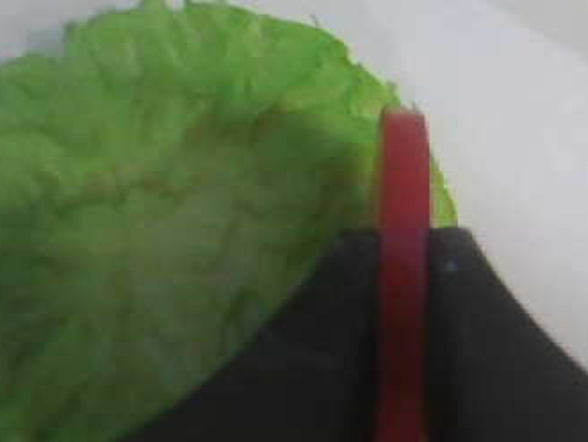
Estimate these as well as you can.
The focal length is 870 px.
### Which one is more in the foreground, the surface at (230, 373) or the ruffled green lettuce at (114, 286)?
the surface at (230, 373)

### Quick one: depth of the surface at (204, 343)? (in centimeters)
19.8 cm

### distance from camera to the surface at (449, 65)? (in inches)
8.6 in

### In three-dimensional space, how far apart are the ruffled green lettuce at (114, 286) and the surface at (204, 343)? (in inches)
0.9 in

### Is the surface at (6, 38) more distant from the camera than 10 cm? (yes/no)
yes

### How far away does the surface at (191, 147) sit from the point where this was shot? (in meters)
0.194 m

